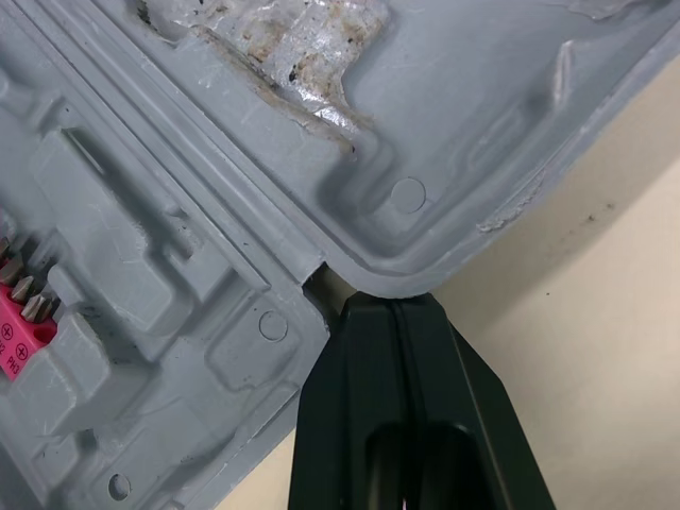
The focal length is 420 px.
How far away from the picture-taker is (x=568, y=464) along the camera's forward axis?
0.091 metres

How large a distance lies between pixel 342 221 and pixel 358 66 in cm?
3.8

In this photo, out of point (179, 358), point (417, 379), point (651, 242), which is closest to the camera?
point (417, 379)

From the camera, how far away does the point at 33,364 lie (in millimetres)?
112

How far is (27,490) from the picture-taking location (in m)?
0.121

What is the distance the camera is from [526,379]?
3.70 inches

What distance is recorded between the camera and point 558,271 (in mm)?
93

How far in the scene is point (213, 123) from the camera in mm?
101

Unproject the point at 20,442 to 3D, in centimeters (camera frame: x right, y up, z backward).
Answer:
(-9.7, -5.6, -12.3)

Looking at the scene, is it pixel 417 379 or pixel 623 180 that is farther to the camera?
pixel 623 180

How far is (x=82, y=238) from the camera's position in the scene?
108 millimetres

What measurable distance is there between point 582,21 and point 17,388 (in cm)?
16.4

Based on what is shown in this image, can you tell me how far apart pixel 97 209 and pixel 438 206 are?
3.38 inches

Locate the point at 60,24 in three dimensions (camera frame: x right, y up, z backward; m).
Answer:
(-0.079, 0.064, -0.115)

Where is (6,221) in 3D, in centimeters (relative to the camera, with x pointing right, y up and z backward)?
(-10.5, 1.1, -12.8)

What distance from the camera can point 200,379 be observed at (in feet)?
0.349

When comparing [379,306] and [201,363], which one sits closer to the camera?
[379,306]

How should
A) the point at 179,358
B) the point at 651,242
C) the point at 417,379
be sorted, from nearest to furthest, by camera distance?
the point at 417,379 → the point at 651,242 → the point at 179,358

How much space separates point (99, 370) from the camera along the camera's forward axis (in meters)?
0.107

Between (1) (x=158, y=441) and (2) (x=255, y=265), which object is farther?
(1) (x=158, y=441)

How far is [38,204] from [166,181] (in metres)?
0.054

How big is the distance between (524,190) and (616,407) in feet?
0.181

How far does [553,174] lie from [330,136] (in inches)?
1.84
